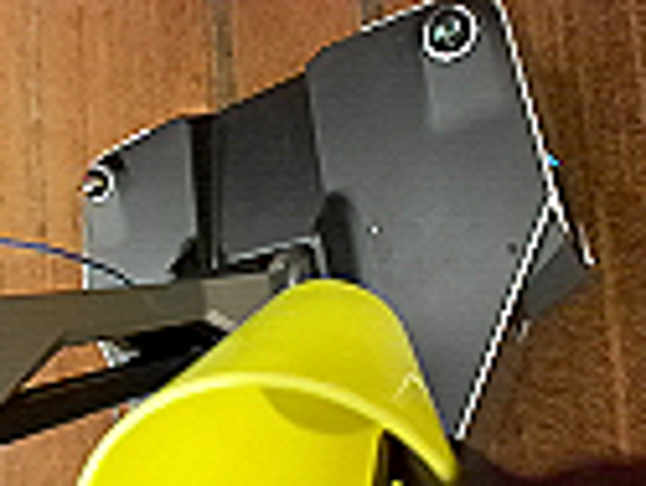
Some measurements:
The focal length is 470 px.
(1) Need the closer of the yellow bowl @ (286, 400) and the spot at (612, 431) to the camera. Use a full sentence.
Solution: Comparing the yellow bowl @ (286, 400) and the spot at (612, 431), the smaller distance from the camera belongs to the yellow bowl @ (286, 400).
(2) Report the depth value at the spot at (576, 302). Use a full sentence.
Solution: In camera coordinates, the spot at (576, 302) has a depth of 26.1 inches.
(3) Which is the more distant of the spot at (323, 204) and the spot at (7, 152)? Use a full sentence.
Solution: Of the spot at (323, 204) and the spot at (7, 152), the camera is farther from the spot at (7, 152).
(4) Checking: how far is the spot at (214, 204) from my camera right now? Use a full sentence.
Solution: The distance from the camera to the spot at (214, 204) is 24.9 inches.
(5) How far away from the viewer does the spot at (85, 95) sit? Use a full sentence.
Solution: The spot at (85, 95) is at a depth of 45.8 inches.
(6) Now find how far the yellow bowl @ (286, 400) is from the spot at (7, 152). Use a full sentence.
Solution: The actual distance between the spot at (7, 152) and the yellow bowl @ (286, 400) is close to 57.5 inches.
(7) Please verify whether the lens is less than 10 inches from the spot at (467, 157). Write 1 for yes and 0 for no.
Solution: 0
